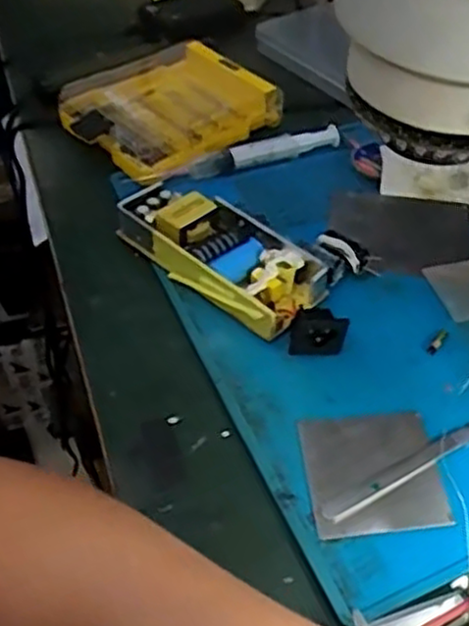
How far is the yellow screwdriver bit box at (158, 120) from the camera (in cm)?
55.5
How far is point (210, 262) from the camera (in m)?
0.44
